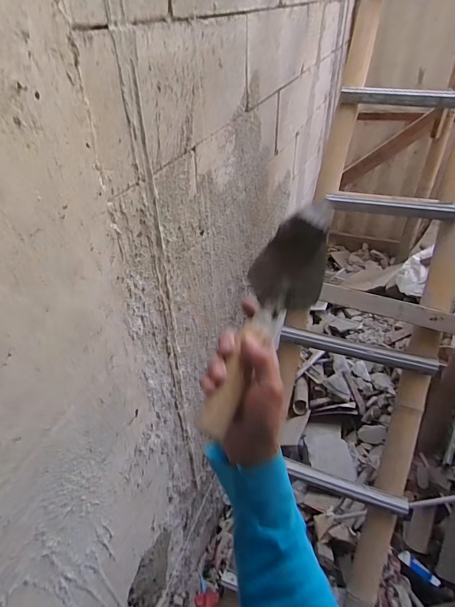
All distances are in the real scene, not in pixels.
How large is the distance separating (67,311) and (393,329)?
89.06 inches

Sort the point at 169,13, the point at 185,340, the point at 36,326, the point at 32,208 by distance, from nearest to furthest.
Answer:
the point at 32,208
the point at 36,326
the point at 169,13
the point at 185,340

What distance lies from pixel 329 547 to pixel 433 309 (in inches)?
44.78

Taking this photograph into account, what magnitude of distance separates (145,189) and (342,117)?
1.010m

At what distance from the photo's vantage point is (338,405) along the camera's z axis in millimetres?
2162

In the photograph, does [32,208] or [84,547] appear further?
[84,547]

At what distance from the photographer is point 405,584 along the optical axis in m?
1.434

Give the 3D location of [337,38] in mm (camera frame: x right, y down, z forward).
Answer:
(607, -1462, 2076)

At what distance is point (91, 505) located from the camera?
68.2 centimetres

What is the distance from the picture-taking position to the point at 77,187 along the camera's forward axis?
1.534 feet

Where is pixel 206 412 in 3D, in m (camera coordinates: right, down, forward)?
(-0.020, 0.105, 0.363)

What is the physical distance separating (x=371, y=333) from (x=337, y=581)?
1395 millimetres

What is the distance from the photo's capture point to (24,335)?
0.445 metres

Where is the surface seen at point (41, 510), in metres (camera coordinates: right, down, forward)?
(-0.273, 0.305, 0.555)

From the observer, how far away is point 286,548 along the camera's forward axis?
37.8 centimetres

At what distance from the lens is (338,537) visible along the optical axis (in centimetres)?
160.3

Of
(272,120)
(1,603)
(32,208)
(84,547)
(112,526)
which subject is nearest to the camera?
(32,208)

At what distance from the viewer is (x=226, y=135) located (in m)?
0.909

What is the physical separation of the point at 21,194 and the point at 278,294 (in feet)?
0.978

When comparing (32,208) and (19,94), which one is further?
(32,208)

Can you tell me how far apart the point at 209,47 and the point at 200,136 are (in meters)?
0.160

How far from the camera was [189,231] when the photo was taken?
826 mm

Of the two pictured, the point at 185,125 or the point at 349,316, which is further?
the point at 349,316
